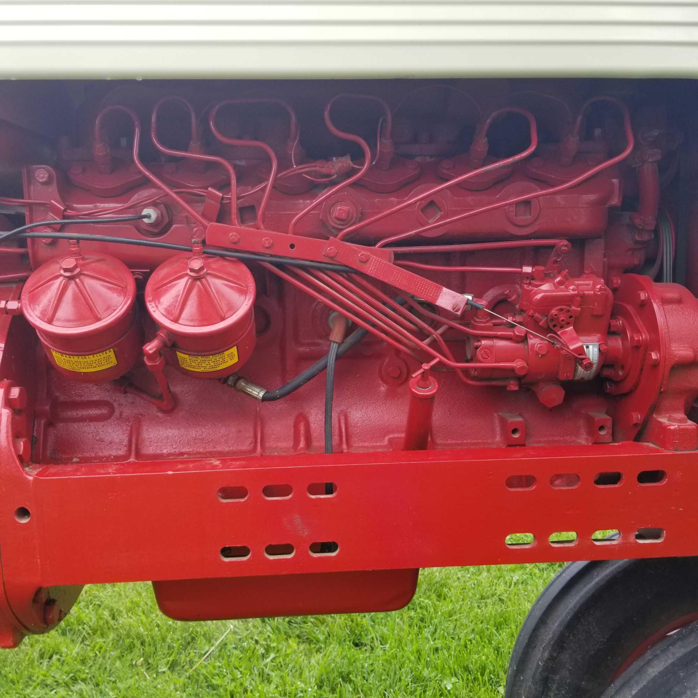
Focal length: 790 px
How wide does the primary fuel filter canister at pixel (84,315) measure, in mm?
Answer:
117
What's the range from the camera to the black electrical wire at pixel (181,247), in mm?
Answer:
906
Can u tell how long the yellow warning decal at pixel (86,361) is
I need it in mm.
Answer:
70
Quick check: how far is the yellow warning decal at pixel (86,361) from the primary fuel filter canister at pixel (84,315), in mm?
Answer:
55
